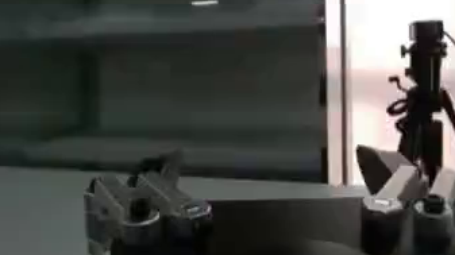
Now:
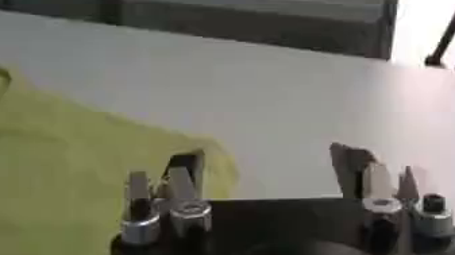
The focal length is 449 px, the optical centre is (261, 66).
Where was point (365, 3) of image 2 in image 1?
[304, 154]
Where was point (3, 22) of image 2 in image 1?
out of view
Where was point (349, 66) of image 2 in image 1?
[273, 187]
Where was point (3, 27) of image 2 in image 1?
out of view
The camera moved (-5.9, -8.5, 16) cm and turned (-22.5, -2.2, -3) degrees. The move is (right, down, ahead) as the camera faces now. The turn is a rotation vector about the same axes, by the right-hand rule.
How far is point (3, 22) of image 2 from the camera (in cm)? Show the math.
Same point in image 1: out of view, so can't triangulate
Depth: about 64.7 cm
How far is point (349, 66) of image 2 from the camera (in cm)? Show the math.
Same point in image 1: (273, 187)
Lens distortion: small
Without the rotation = (273, 187) rotated by (22.5, 2.2, 3) degrees = (288, 9)
Parallax in x = 288 - 349 = -61 px
Pixels from centre = 288 - 261 = 27 px
Depth = (focal length * move right - pixels from centre * move ahead) / parallax = (449 * (-5.9) - 27 * 16) / (-61) = (-2649.1 - 432) / (-61) = -3081.1 / (-61) = 50.5 cm
